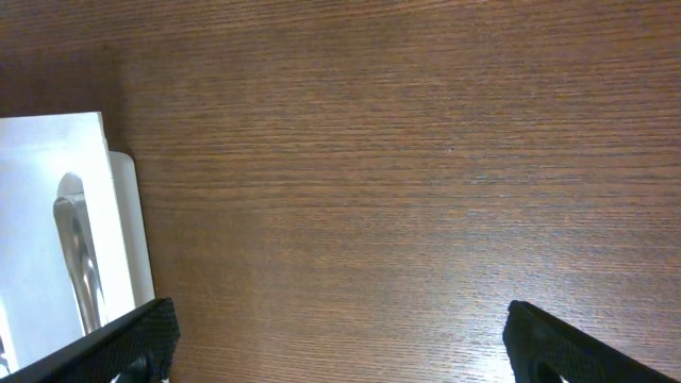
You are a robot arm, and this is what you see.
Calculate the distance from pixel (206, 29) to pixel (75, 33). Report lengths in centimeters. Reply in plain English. The distance of pixel (206, 29) from pixel (75, 33) is about 9.0 centimeters.
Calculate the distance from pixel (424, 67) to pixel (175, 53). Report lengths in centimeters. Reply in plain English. The distance of pixel (424, 67) from pixel (175, 53) is about 14.5 centimeters.
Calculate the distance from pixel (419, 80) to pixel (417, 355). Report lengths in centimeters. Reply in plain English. The distance of pixel (419, 80) from pixel (417, 355) is about 16.3 centimeters.
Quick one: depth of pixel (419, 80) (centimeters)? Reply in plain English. The camera is separated from pixel (419, 80) by 18.3 centimeters.
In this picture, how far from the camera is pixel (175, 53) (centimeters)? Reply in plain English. The estimated depth of pixel (175, 53) from the camera is 20.4 centimeters.
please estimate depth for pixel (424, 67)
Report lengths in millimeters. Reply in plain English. From the lens, pixel (424, 67) is about 181 millimeters away.
